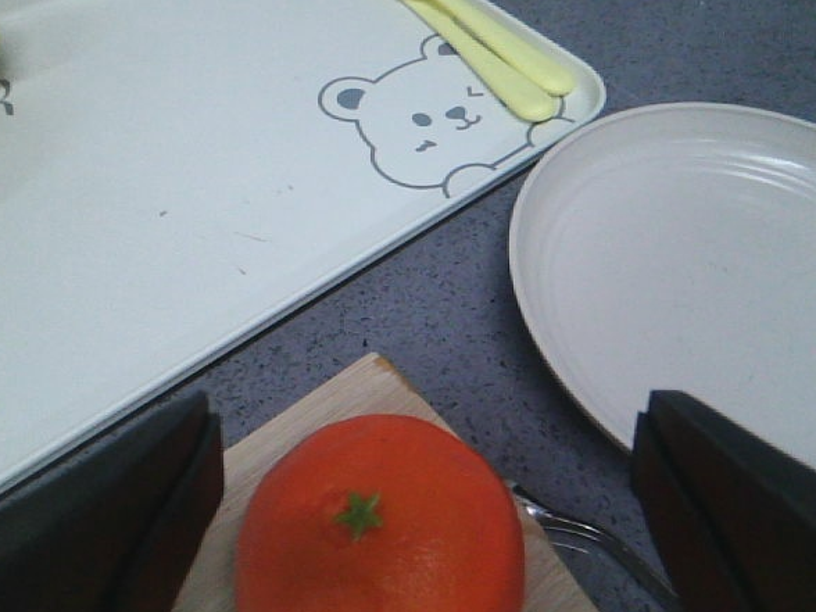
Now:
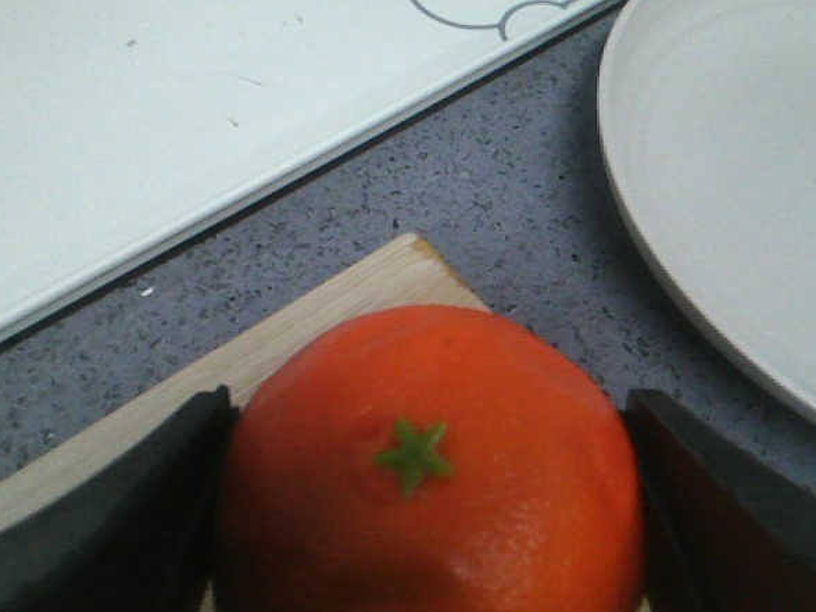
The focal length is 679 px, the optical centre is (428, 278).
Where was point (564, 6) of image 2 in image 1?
[493, 167]
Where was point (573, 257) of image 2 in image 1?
[501, 363]
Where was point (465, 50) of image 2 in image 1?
[417, 206]
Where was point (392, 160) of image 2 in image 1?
[362, 293]
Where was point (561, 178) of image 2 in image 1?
[492, 301]
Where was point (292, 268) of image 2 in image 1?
[286, 381]
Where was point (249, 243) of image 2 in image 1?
[254, 363]
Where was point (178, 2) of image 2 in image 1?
[197, 178]
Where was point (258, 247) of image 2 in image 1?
[261, 366]
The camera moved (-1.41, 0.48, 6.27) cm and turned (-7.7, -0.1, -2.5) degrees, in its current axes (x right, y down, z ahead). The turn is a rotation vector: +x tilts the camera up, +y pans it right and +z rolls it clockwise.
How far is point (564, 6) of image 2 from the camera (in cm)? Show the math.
Match in image 1: (493, 167)
Lens distortion: small
Corrected for the turn = (493, 167) rotated by (7.7, 0.1, 2.5) degrees = (503, 74)
Disparity in y = 74 - 6 = 68 px
Pixels from centre = 74 - 278 = -204 px
Depth = (focal length * move down - pixels from centre * move ahead) / disparity = (679 * 0.48 - (-204) * 6.27) / 68 = (325.92 - (-1279.08)) / 68 = 1605 / 68 = 23.6 cm
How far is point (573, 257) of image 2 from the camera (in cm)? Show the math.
Match in image 1: (501, 363)
Lens distortion: small
Corrected for the turn = (501, 363) rotated by (7.7, 0.1, 2.5) degrees = (500, 274)
Disparity in x = 500 - 573 = -73 px
Pixels from centre = 500 - 428 = 72 px
Depth = (focal length * move right - pixels from centre * move ahead) / disparity = (679 * (-1.41) - 72 * 6.27) / (-73) = (-957.39 - 451.44) / (-73) = -1408.83 / (-73) = 19.3 cm
